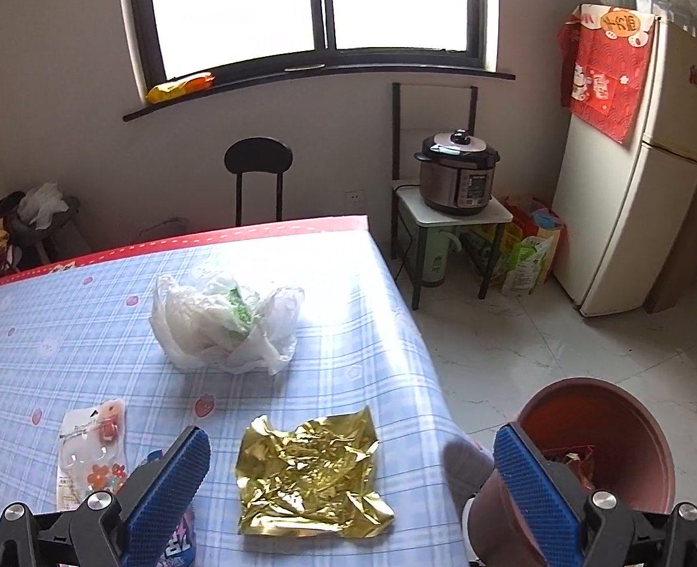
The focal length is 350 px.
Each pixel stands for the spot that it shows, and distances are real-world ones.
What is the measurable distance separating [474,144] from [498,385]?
33.92 inches

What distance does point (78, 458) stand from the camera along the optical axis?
28.5cm

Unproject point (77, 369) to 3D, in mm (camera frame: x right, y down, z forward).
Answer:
(-409, 115, 404)

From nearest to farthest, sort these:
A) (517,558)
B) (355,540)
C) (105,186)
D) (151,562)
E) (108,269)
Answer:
(151,562), (355,540), (517,558), (108,269), (105,186)

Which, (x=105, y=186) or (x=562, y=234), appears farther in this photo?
(x=562, y=234)

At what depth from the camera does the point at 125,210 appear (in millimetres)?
1320

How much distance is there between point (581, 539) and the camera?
0.164 feet

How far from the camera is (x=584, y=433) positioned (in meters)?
0.39

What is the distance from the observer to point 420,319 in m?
1.43

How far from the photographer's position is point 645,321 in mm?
1339

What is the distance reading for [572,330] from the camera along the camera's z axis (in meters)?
1.34

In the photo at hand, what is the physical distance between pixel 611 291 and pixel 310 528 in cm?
160.1

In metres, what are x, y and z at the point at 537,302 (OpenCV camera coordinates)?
(0.879, 0.069, 1.479)

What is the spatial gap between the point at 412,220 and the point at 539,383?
788 mm

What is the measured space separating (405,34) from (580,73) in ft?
2.50

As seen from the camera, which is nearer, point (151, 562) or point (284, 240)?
point (151, 562)

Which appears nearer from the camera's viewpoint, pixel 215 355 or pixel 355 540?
pixel 355 540

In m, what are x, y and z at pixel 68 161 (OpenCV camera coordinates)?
(-1.187, -0.569, 1.094)

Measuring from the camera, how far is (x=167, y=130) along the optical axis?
1.17 metres

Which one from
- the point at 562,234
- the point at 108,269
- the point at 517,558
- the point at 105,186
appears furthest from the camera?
the point at 562,234

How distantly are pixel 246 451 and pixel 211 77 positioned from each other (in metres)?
1.35

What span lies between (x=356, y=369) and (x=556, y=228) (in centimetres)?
145.0

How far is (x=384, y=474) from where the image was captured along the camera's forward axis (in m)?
0.27
